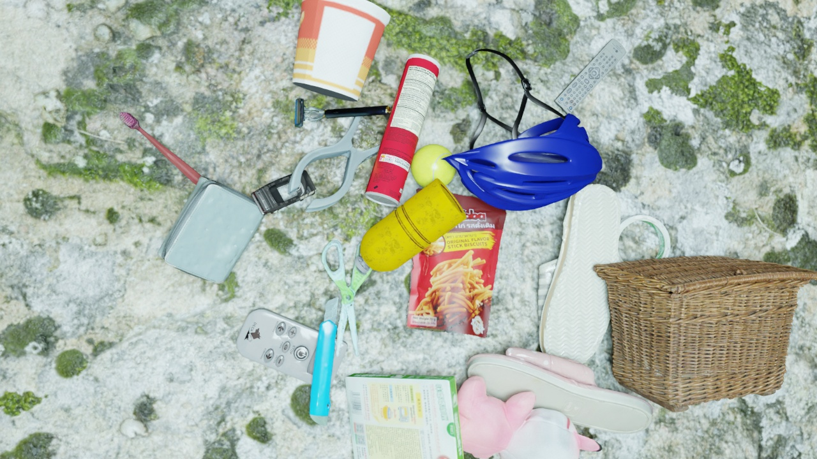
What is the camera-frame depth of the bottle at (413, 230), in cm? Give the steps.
Edge pixels: (364, 262), (453, 195)
True size across the view ≈ 15.7 cm
Apparent size = √((453 - 364)² + (262 - 195)²) = 111 px
Focal length ≈ 590 px
Distance = focal length · true size / apparent size = 590 · 15.7 / 111 = 83.5 cm
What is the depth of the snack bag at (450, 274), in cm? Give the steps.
Edge pixels: (466, 196), (444, 331)
True size across the view ≈ 20.2 cm
Apparent size = √((466 - 444)² + (331 - 196)²) = 137 px
Distance = focal length · true size / apparent size = 590 · 20.2 / 137 = 87.0 cm
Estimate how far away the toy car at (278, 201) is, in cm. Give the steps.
Edge pixels: (256, 203), (311, 179)
True size across the view ≈ 8.4 cm
Apparent size = √((311 - 256)² + (203 - 179)²) = 60 px
Distance = focal length · true size / apparent size = 590 · 8.4 / 60 = 82.6 cm
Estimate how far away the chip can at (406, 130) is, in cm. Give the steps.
Edge pixels: (427, 55), (380, 204)
True size across the view ≈ 22.2 cm
Apparent size = √((427 - 380)² + (204 - 55)²) = 156 px
Distance = focal length · true size / apparent size = 590 · 22.2 / 156 = 84.0 cm
